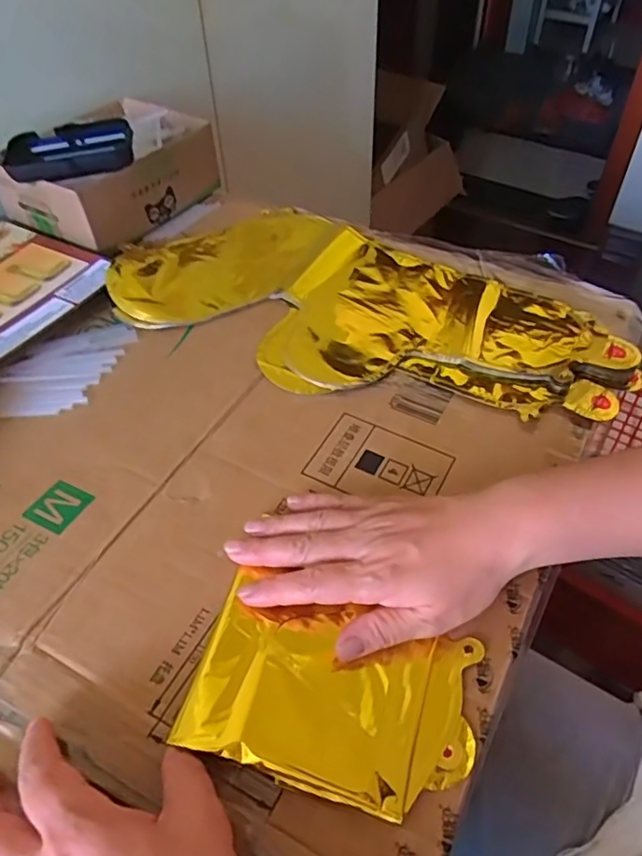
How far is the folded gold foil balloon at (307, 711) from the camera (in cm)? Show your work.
Endpoints: (201, 657), (475, 755)
True size ≈ 15.4 cm
Size in the image = sqrt((475 - 201)^2 + (755 - 657)^2) = 291 px
Focal length ≈ 600 px
Depth = focal length * true size / size in the image = 600 * 15.4 / 291 = 31.8 cm
